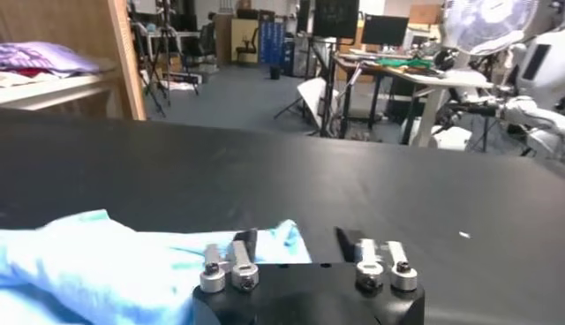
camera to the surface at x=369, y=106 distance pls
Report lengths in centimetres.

365.4 cm

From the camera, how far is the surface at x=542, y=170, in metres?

0.448 m

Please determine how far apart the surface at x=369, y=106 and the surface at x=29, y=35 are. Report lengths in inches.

128.2 in

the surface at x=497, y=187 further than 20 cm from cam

yes

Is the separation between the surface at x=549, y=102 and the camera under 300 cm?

yes

